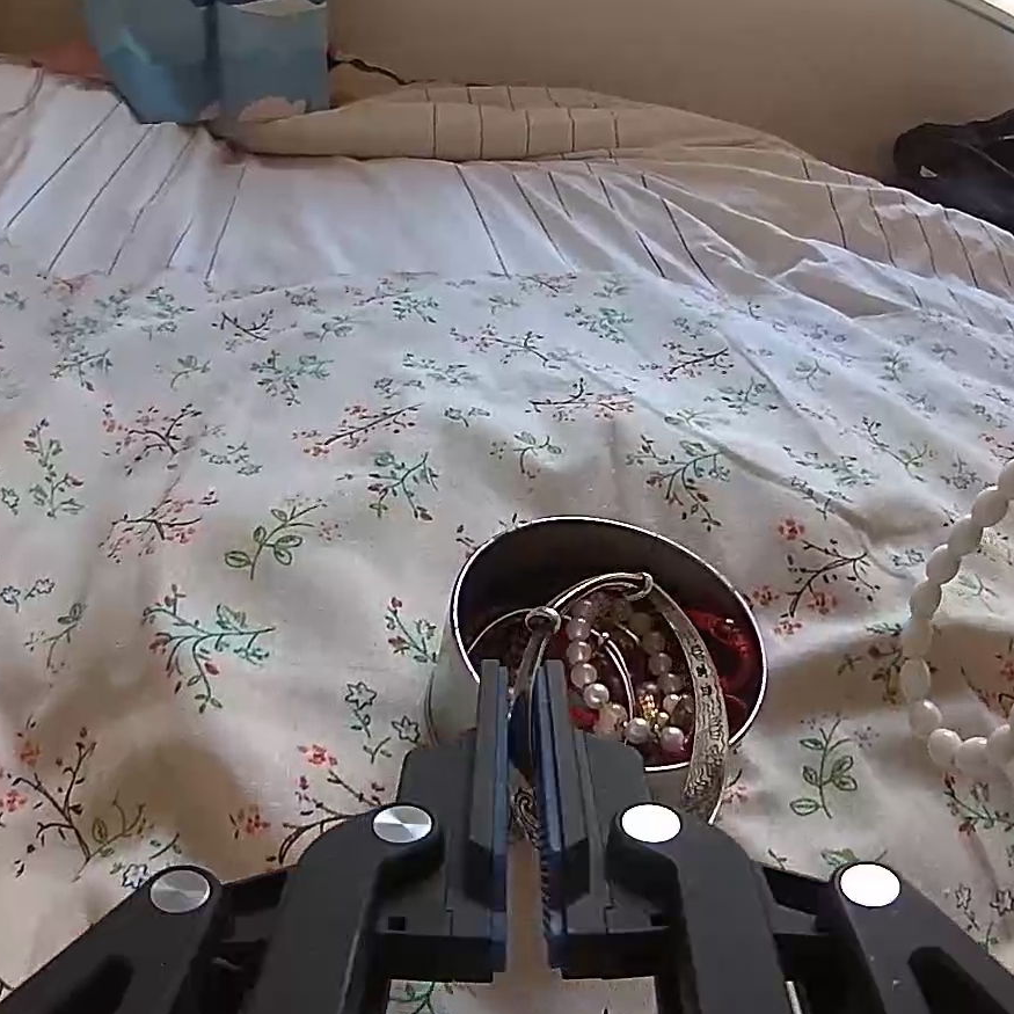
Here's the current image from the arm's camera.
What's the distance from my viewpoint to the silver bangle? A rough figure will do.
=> ~7 inches
